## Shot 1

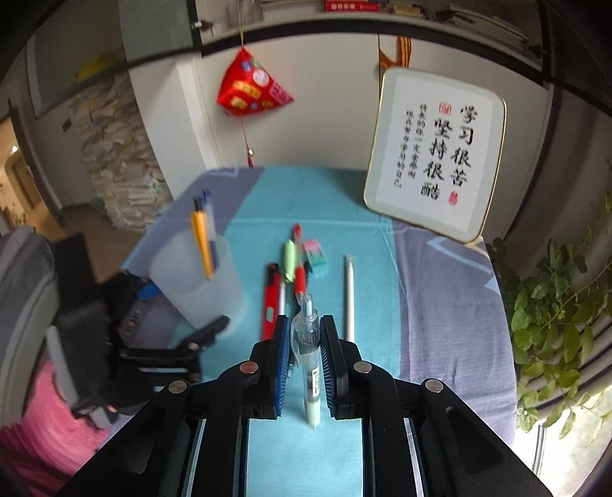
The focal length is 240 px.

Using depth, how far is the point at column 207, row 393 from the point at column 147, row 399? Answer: ~0.101 metres.
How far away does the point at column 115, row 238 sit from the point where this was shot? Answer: ~1.250 metres.
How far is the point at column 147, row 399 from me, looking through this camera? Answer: ~0.115 metres.
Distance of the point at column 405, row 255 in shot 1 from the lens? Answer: ~0.288 metres.
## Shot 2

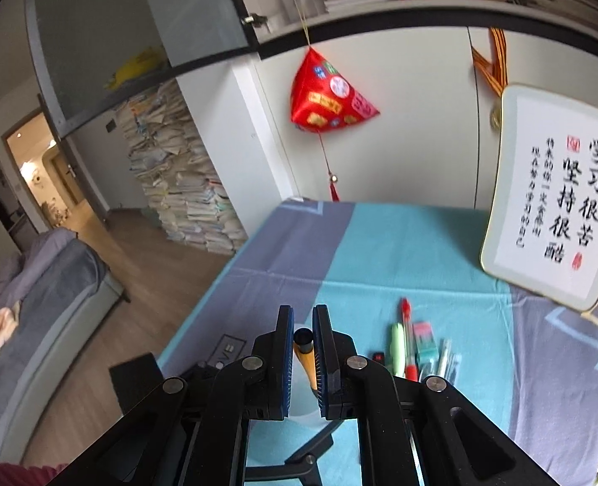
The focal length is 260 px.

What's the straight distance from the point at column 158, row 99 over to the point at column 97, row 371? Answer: ~1.361 metres.
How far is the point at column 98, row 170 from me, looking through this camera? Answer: ~2.421 metres.
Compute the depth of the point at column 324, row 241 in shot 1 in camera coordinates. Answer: ~0.317 metres.
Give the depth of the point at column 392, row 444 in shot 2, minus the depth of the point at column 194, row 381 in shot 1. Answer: -0.103 metres.
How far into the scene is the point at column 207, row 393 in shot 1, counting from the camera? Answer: ~0.068 metres.
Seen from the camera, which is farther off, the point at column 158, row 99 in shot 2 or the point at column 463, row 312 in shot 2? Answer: The point at column 158, row 99 in shot 2.
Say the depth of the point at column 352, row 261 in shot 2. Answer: ~0.358 metres.
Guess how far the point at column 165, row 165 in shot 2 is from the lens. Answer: ~1.111 metres.
